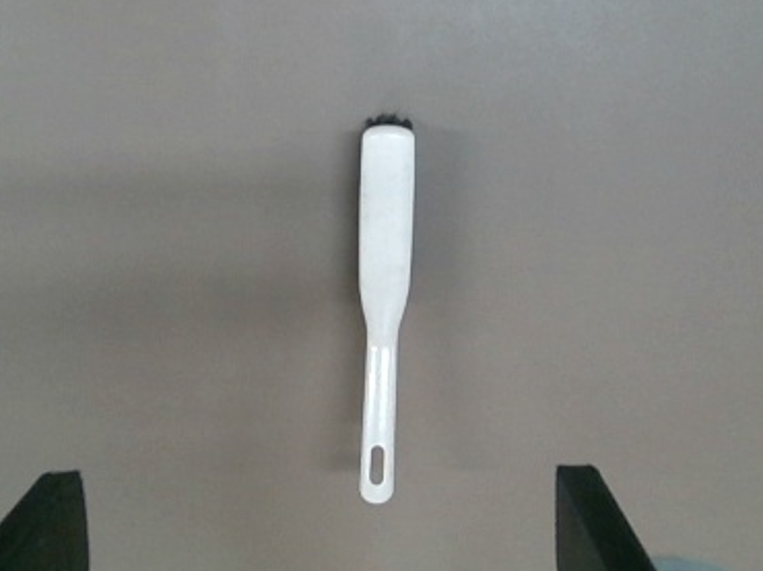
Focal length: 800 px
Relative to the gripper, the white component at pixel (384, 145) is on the right.
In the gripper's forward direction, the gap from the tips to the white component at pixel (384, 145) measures 424 millimetres.
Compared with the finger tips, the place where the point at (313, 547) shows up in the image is lower.
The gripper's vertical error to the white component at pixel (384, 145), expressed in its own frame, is 44 millimetres up.
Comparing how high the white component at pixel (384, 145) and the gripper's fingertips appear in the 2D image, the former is higher.
